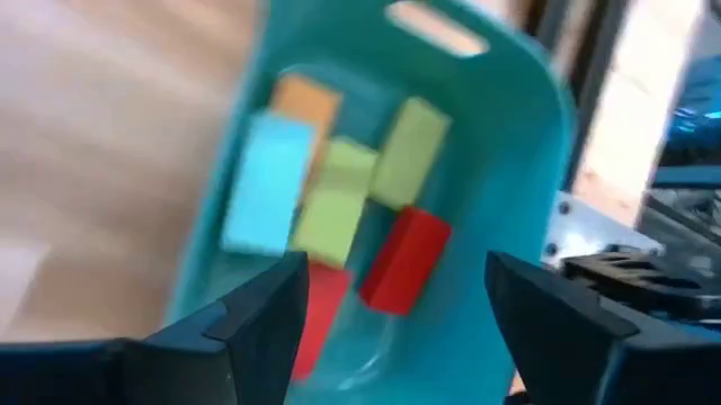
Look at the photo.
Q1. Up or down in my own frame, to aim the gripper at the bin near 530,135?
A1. up

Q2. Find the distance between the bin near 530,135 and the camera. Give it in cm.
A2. 19.0 cm

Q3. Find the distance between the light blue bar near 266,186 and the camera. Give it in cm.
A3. 15.9 cm

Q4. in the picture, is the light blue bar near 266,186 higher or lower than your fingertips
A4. higher

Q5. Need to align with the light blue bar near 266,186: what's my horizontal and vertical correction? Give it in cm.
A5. 5.5 cm to the left / 0.7 cm up

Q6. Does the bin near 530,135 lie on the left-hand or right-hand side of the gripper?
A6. right

